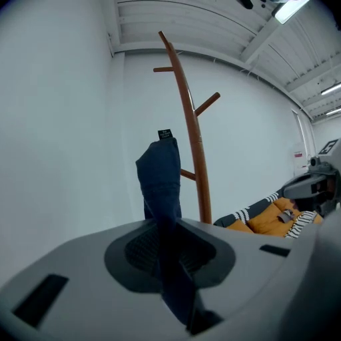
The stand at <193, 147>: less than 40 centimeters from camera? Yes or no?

yes

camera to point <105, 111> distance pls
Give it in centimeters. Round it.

56 centimeters

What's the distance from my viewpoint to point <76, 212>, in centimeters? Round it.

25 centimeters

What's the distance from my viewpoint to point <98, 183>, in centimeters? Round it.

43 centimeters

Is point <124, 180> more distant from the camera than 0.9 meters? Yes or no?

no

